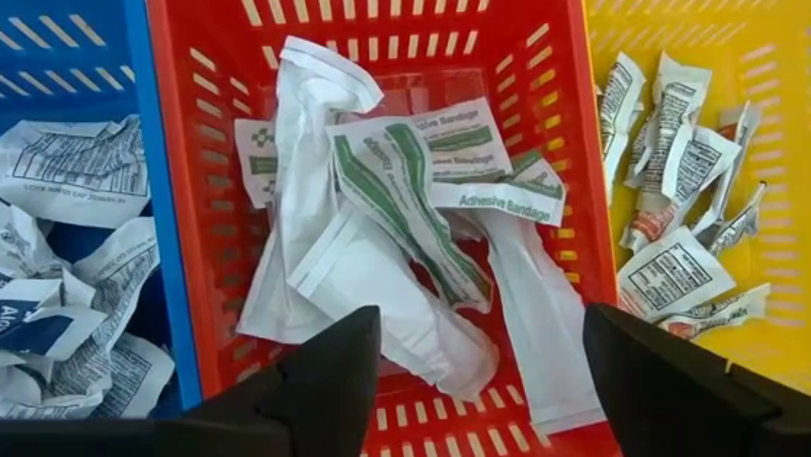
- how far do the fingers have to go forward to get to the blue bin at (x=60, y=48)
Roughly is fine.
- Estimated 0.05 metres.
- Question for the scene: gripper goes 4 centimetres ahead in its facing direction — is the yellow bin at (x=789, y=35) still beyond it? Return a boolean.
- true
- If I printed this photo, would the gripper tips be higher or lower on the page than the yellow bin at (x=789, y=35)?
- The gripper tips are lower in the photo.
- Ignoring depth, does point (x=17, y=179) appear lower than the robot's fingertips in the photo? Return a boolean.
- False.
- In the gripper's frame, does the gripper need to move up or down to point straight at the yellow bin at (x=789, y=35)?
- It's up in the gripper's frame.
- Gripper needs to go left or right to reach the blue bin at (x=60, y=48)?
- It's left for the blue bin at (x=60, y=48).
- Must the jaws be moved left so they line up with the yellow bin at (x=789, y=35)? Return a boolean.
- false
